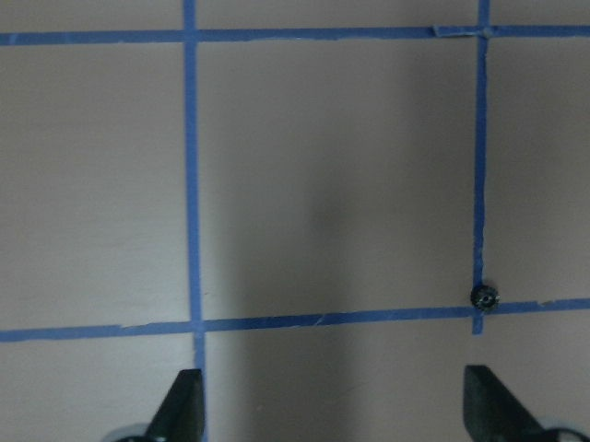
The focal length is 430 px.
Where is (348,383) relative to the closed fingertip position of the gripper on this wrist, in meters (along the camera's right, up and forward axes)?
(0.033, -0.083, 0.214)

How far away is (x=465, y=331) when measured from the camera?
1.237ft

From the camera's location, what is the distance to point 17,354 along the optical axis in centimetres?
35.7

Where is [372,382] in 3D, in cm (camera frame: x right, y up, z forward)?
(6.6, -14.0, 37.5)

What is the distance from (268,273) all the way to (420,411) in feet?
0.601

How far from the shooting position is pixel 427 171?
36.5 centimetres

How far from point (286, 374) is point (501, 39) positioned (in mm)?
341

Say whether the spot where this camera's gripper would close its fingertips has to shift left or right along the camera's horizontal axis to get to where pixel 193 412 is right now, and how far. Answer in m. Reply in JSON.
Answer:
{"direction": "left", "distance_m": 0.045}

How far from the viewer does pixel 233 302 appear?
1.193 feet

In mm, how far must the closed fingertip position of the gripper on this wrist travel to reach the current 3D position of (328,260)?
208

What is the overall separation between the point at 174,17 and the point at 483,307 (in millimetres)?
356

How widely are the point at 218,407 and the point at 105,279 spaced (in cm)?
14.6

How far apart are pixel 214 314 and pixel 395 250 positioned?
16.5 cm

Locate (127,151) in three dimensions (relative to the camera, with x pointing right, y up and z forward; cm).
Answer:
(-13.9, 5.9, 35.1)

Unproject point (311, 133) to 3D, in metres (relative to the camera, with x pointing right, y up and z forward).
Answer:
(0.011, 0.074, 0.358)

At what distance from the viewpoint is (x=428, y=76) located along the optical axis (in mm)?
360

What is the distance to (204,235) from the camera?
358 millimetres

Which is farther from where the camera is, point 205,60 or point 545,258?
point 545,258

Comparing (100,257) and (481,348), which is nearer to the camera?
(100,257)

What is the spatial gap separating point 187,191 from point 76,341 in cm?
15.7

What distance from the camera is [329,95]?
14.05 inches

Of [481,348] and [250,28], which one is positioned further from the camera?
[481,348]

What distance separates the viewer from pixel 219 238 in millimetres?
359

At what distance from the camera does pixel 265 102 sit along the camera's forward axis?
354 mm

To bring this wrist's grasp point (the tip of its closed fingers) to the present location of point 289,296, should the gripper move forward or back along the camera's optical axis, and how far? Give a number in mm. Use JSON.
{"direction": "forward", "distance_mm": 206}
